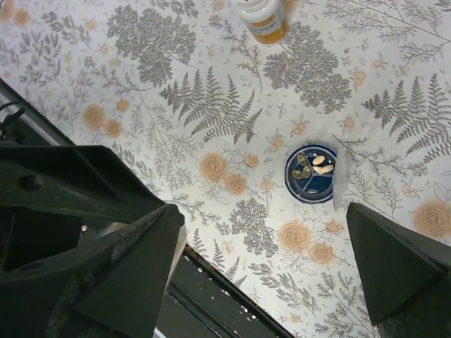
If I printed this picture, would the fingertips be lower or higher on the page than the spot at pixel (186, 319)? higher
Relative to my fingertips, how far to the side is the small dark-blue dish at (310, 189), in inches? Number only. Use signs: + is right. 2.4
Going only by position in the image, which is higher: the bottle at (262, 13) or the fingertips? the bottle at (262, 13)
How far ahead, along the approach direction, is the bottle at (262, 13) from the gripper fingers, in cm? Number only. 25.6
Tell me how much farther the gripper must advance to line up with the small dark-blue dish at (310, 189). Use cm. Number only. 15.3
